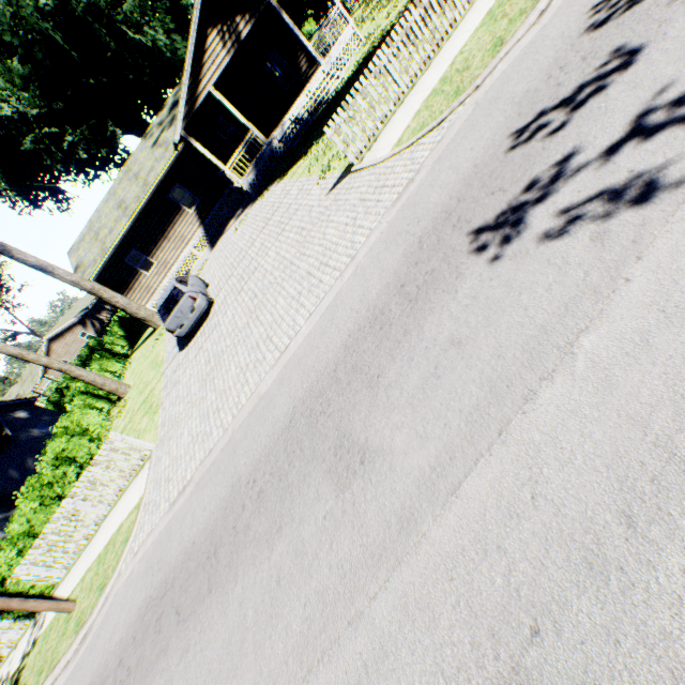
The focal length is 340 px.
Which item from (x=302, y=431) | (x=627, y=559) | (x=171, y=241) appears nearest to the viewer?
(x=627, y=559)

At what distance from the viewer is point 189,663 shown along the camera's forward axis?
466cm

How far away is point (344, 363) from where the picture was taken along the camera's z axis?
5477mm

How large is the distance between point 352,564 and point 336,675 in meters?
0.88

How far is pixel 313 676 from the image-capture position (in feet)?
10.9

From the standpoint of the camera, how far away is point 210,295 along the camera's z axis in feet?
50.5

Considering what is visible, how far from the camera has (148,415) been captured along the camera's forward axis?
12.9 metres

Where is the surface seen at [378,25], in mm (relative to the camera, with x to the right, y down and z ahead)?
(1896, -16779, 18109)

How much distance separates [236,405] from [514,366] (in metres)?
5.96

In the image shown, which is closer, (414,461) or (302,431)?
(414,461)

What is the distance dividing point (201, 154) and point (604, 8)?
21.9 meters

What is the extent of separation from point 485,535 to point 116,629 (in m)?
7.76

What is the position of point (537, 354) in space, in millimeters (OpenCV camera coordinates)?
(1874, 118, 3285)

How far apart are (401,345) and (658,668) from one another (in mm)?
3451

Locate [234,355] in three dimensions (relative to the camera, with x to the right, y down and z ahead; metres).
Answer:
(-2.89, 0.36, 9.20)

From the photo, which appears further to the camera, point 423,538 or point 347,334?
point 347,334

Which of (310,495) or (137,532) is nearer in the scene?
(310,495)

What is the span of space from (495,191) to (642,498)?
4.11 metres

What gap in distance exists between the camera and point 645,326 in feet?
9.05

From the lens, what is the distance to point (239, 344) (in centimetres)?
945

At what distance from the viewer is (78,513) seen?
32.9 ft

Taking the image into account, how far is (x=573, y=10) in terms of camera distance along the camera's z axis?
5.72 meters

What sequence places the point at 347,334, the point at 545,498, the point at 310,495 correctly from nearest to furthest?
the point at 545,498
the point at 310,495
the point at 347,334
